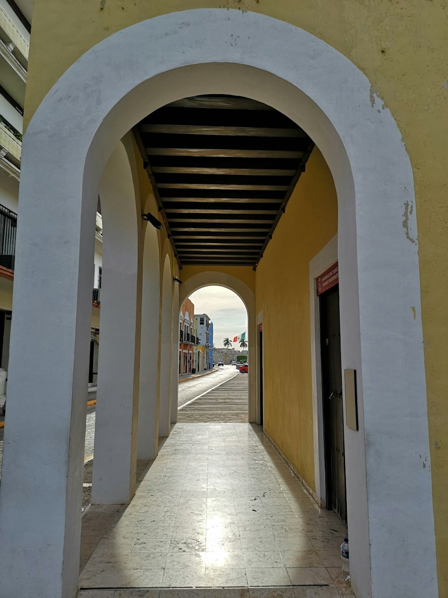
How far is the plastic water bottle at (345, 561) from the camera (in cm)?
259.6
